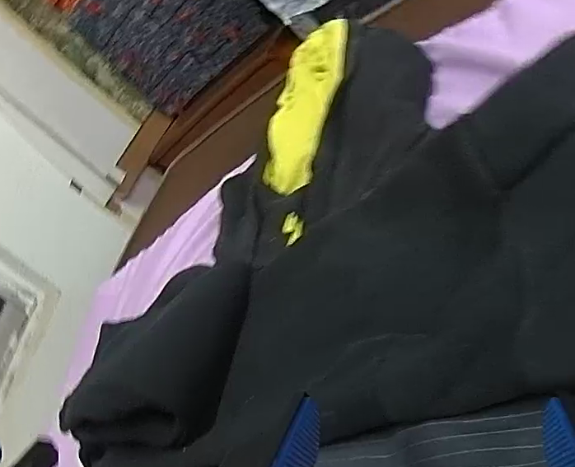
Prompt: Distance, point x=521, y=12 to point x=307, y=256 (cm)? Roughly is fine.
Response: 22

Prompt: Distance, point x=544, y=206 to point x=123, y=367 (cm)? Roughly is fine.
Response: 22

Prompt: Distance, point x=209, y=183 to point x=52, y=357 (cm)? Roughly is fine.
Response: 94

